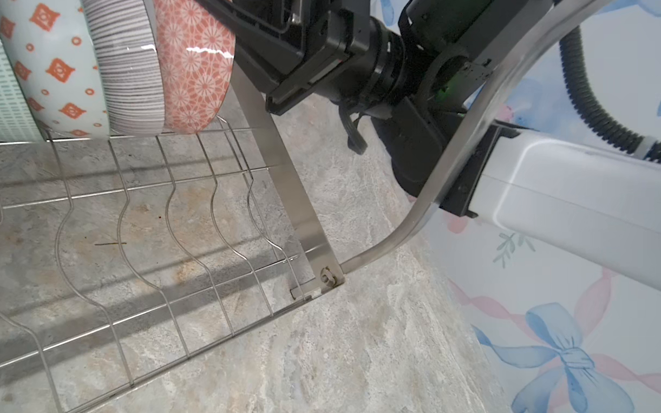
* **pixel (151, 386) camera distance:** 23.0 cm
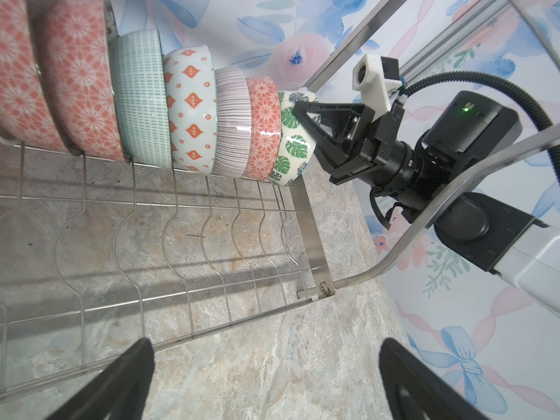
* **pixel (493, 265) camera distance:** 20.7 cm
